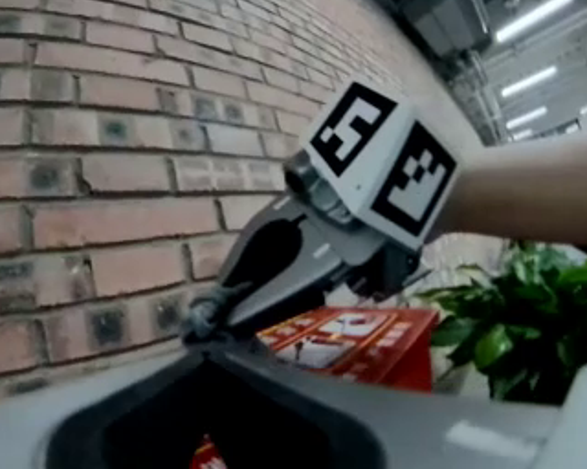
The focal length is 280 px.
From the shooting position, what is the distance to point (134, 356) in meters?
0.26

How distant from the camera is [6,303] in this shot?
0.17 m

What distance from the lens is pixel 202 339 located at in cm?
19.1

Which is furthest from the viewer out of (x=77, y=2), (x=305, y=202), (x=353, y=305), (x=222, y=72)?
(x=353, y=305)

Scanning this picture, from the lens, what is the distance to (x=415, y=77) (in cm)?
189.7

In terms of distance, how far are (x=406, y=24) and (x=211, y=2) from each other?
2.91 m

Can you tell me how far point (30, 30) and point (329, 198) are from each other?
43.7 centimetres

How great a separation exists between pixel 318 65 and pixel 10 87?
0.76 meters

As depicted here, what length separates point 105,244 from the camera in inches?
10.01

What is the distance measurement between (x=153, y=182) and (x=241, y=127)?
20.4 centimetres

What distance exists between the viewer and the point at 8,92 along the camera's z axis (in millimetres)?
180

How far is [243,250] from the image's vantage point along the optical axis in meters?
0.22

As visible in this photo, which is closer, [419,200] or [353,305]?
[419,200]

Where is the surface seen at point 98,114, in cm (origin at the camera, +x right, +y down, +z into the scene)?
(-23.4, -15.4, 26.6)

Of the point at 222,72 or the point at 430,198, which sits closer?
the point at 430,198

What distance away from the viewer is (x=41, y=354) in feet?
0.60

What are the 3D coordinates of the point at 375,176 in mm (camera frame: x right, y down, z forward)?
(41, -28, 141)

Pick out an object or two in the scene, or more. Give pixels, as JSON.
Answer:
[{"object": "green plant", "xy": [531, 323]}]
